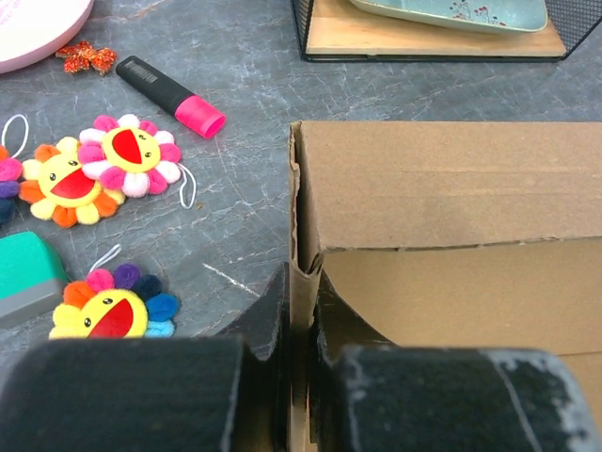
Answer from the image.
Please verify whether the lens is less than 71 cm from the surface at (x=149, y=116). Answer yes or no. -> yes
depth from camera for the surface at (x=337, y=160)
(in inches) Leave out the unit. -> 4.3
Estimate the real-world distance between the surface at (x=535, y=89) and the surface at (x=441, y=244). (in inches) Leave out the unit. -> 15.2
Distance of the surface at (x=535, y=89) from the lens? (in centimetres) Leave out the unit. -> 38.2
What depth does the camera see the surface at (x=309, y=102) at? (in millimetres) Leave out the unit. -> 336
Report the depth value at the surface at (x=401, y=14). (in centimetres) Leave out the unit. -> 35.0
